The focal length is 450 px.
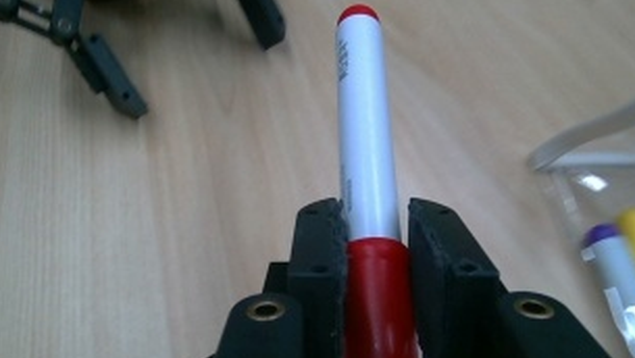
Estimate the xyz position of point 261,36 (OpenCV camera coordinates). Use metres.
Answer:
(-0.032, -0.083, 0.271)

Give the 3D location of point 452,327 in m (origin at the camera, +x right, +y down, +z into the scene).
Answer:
(0.022, 0.025, 0.073)

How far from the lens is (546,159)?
0.763 ft

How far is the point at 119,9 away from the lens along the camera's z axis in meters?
0.29

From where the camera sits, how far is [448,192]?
22.6cm

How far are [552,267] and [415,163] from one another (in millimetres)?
83

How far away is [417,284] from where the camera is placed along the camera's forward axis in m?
0.09

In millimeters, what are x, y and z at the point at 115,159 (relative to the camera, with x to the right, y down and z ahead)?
(-96, -9, 220)

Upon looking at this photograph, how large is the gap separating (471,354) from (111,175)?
0.19m

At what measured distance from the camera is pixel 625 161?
24.4 centimetres

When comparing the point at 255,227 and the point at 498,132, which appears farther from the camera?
the point at 498,132

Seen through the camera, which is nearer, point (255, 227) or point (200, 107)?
point (255, 227)

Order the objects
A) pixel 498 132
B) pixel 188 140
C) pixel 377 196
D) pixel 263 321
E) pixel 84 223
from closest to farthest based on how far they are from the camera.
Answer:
1. pixel 263 321
2. pixel 377 196
3. pixel 84 223
4. pixel 188 140
5. pixel 498 132

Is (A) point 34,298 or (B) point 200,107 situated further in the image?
(B) point 200,107

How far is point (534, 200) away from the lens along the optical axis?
0.748 ft

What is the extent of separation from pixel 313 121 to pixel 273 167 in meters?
0.04

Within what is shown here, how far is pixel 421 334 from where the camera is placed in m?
0.09

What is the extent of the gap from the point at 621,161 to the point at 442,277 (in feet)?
0.74

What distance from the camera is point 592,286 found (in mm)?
201

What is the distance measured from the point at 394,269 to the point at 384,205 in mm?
19

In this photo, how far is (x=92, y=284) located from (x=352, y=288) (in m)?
0.13

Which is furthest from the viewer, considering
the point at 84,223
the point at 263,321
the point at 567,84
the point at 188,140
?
the point at 567,84

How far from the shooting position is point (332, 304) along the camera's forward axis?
7.3 centimetres
